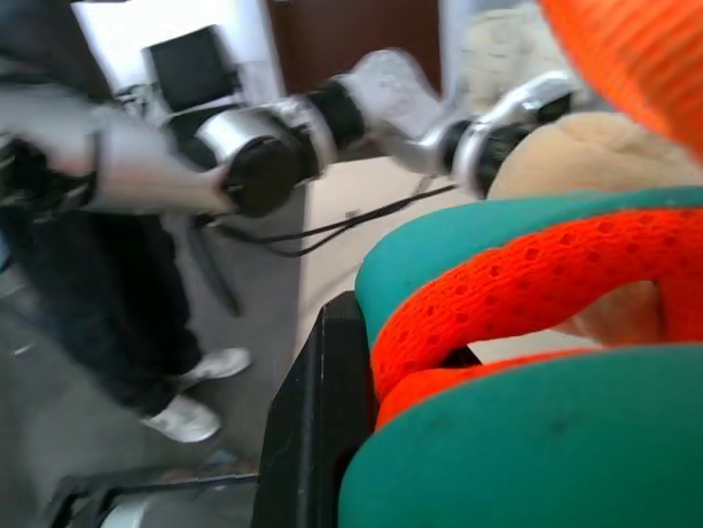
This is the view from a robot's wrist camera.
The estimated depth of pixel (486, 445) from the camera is 4.8 cm.
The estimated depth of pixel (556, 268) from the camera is 6.0 cm.
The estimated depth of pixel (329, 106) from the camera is 34.6 cm.
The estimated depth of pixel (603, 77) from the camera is 8.7 cm.
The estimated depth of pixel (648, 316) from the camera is 8.1 cm.
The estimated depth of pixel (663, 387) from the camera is 4.6 cm.
